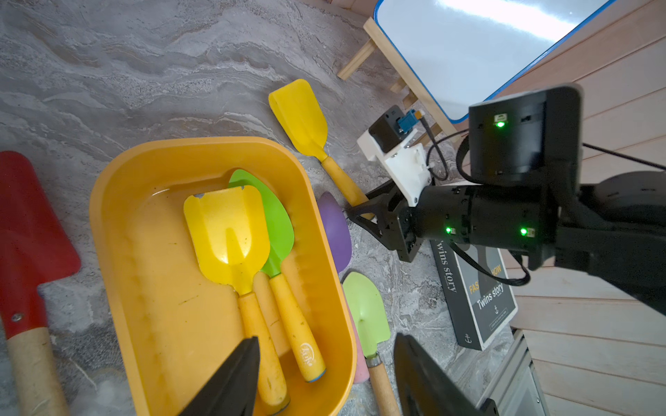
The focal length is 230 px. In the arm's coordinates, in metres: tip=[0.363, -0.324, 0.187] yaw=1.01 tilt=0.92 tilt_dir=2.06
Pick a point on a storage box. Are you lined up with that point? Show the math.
Storage box: at (202, 145)
Where the gripper would land if lowered vertically: (233, 311)
Offset right in the picture ≈ -0.052 m
Offset up in the picture ≈ 0.124 m
Picture right, in the arm's axes = (cos(yaw), sin(yaw)) = (cos(1.01), sin(1.01)) = (0.532, 0.847)
Picture up, in the arm's axes = (-sin(yaw), cos(yaw)) = (-0.847, 0.532)
Move = offset right × picture right + offset up × picture up = -0.052 × (0.532, 0.847) + 0.124 × (-0.847, 0.532) = (-0.133, 0.022) m
Target = tip + move = (0.363, -0.324) + (-0.133, 0.022) = (0.230, -0.302) m
Distance to move = √((-0.133)² + 0.022²) = 0.135 m
Lined up (within 0.02 m)? 0.135 ≥ 0.02, so no
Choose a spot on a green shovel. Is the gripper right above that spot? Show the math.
Green shovel: at (279, 223)
Where the gripper would land if lowered vertically: (233, 311)
Offset right in the picture ≈ 0.034 m
Offset up in the picture ≈ 0.084 m
Picture right, in the arm's axes = (cos(yaw), sin(yaw)) = (cos(1.01), sin(1.01)) = (0.532, 0.847)
Picture up, in the arm's axes = (-sin(yaw), cos(yaw)) = (-0.847, 0.532)
Move = offset right × picture right + offset up × picture up = 0.034 × (0.532, 0.847) + 0.084 × (-0.847, 0.532) = (-0.053, 0.073) m
Target = tip + move = (0.363, -0.324) + (-0.053, 0.073) = (0.310, -0.251) m
Distance to move = √((-0.053)² + 0.073²) = 0.090 m
Lined up (within 0.02 m)? 0.090 ≥ 0.02, so no
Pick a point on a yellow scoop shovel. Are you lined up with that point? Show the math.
Yellow scoop shovel: at (226, 231)
Where the gripper would land if lowered vertically: (233, 311)
Offset right in the picture ≈ -0.019 m
Offset up in the picture ≈ 0.070 m
Picture right, in the arm's axes = (cos(yaw), sin(yaw)) = (cos(1.01), sin(1.01)) = (0.532, 0.847)
Picture up, in the arm's axes = (-sin(yaw), cos(yaw)) = (-0.847, 0.532)
Move = offset right × picture right + offset up × picture up = -0.019 × (0.532, 0.847) + 0.070 × (-0.847, 0.532) = (-0.069, 0.021) m
Target = tip + move = (0.363, -0.324) + (-0.069, 0.021) = (0.294, -0.303) m
Distance to move = √((-0.069)² + 0.021²) = 0.072 m
Lined up (within 0.02 m)? 0.072 ≥ 0.02, so no
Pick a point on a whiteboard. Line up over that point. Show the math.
Whiteboard: at (468, 54)
Where the gripper would land if lowered vertically: (233, 311)
Offset right in the picture ≈ 0.245 m
Offset up in the picture ≈ 0.311 m
Picture right, in the arm's axes = (cos(yaw), sin(yaw)) = (cos(1.01), sin(1.01)) = (0.532, 0.847)
Picture up, in the arm's axes = (-sin(yaw), cos(yaw)) = (-0.847, 0.532)
Move = offset right × picture right + offset up × picture up = 0.245 × (0.532, 0.847) + 0.311 × (-0.847, 0.532) = (-0.133, 0.373) m
Target = tip + move = (0.363, -0.324) + (-0.133, 0.373) = (0.230, 0.049) m
Distance to move = √((-0.133)² + 0.373²) = 0.396 m
Lined up before moving (within 0.02 m)? 0.396 ≥ 0.02, so no
